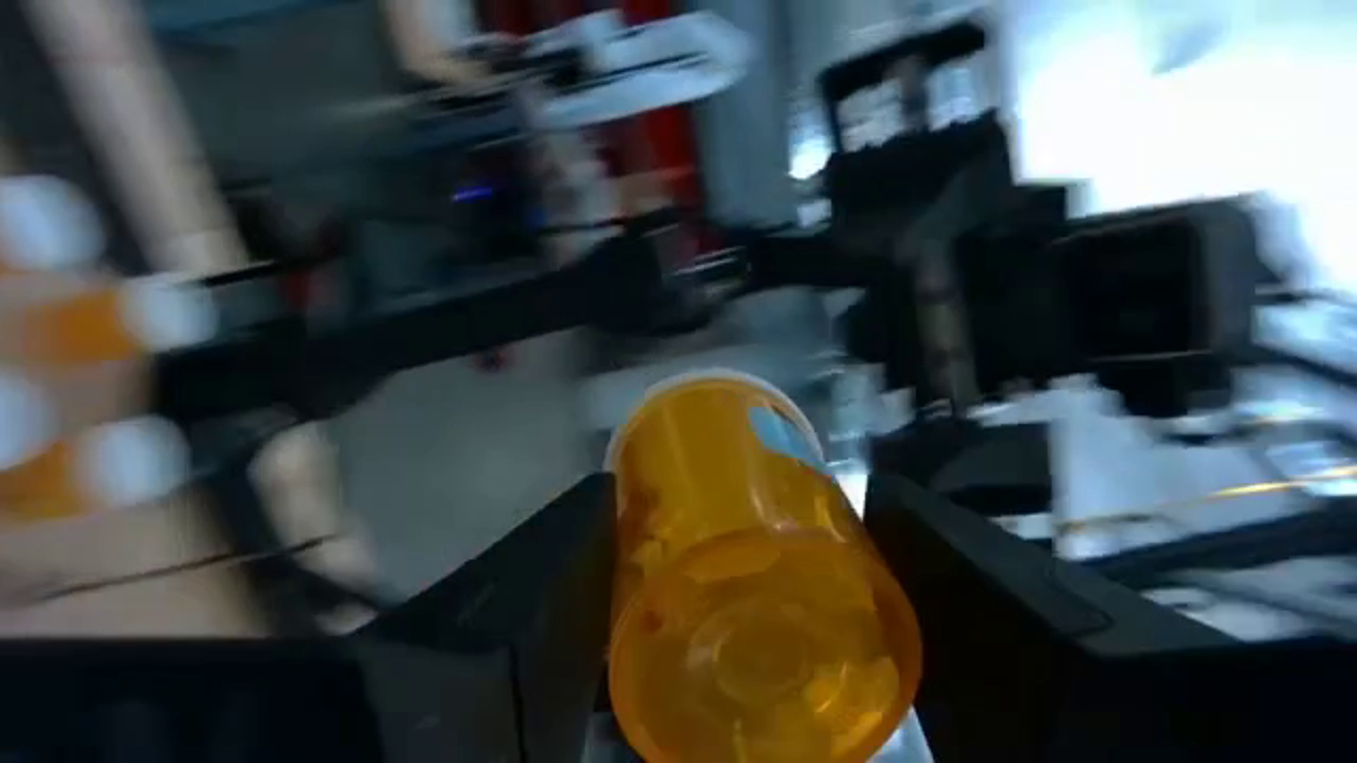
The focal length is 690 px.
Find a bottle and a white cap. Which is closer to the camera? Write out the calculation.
Bottle: at (766, 653), depth ≈ 8.3 cm
White cap: at (130, 452), depth ≈ 35.7 cm
Compare the depths: 8.3 < 35.7
Answer: bottle
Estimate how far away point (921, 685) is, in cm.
8.4
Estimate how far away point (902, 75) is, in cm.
22.7
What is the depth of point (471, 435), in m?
3.747
